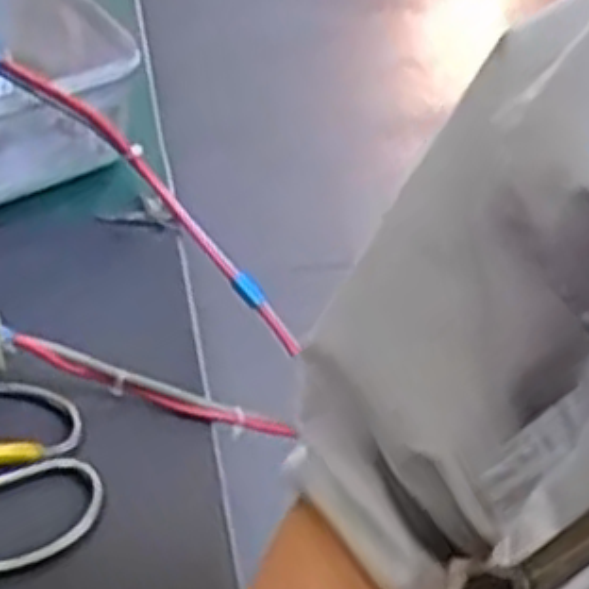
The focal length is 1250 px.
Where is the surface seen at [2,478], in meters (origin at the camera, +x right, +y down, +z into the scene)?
(-0.124, 0.078, 0.523)

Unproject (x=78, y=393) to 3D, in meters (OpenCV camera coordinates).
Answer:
(-0.097, 0.045, 0.559)

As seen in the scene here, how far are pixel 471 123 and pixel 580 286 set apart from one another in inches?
1.89

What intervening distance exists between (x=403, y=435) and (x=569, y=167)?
9.9 cm

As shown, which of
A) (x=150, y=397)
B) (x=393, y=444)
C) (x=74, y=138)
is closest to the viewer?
(x=393, y=444)

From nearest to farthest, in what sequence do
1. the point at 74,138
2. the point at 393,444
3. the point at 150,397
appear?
the point at 393,444
the point at 150,397
the point at 74,138

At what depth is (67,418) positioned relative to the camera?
0.554m

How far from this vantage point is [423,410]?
0.993 ft

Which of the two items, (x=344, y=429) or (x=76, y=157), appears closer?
(x=344, y=429)

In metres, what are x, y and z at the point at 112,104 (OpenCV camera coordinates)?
(-0.098, -0.102, 0.675)

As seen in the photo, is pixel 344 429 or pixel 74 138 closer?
pixel 344 429

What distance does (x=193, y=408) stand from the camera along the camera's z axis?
0.566 metres

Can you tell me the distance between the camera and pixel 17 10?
79.1 cm

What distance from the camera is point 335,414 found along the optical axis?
32.3 centimetres

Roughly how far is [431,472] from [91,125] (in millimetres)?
413

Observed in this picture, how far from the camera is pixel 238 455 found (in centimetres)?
56.7

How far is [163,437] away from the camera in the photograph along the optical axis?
1.808 feet

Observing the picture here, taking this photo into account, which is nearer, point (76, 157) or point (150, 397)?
point (150, 397)

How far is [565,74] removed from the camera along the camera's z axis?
0.238 meters

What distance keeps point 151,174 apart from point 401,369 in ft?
1.285

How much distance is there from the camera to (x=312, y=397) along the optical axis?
32.1 centimetres

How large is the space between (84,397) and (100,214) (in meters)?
0.151

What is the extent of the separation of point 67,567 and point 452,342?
0.833ft
